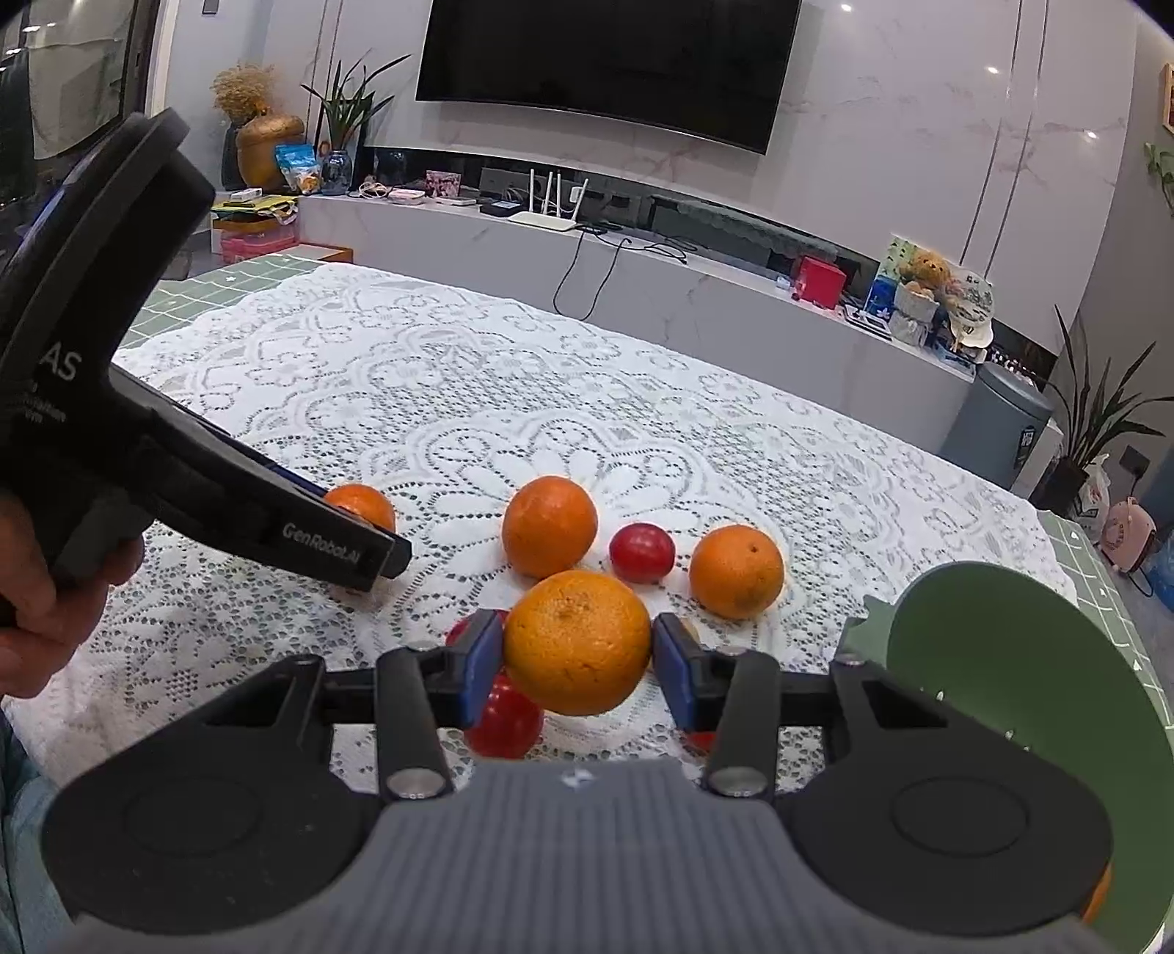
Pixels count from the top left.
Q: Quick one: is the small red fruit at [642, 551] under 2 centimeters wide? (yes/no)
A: No
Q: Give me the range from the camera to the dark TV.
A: About 123 centimeters from the camera.
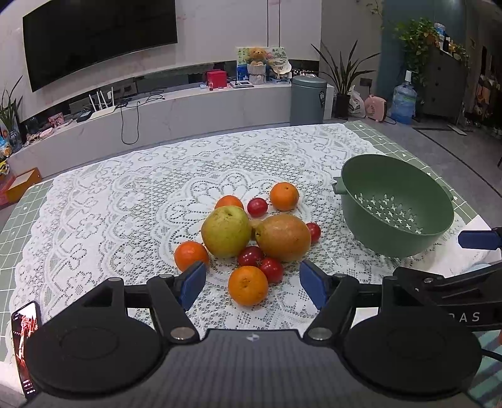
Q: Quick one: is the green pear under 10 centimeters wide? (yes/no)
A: Yes
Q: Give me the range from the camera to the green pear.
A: About 27 centimeters from the camera.
